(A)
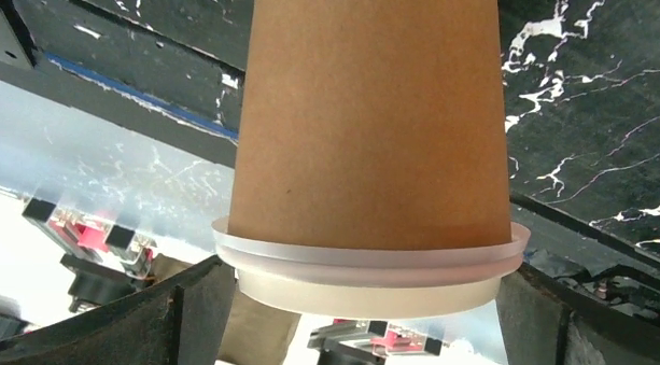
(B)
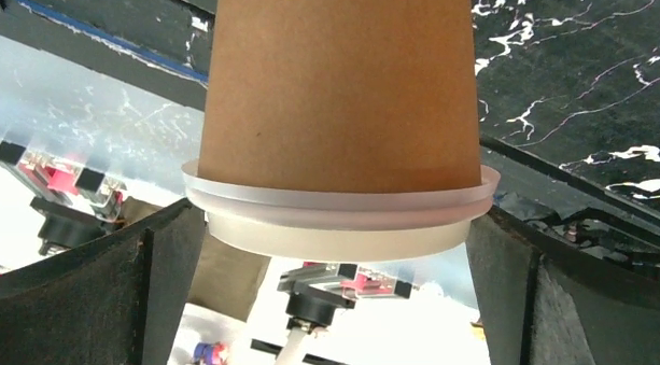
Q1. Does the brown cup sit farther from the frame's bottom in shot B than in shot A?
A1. Yes

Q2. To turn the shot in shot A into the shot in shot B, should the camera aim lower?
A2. Yes

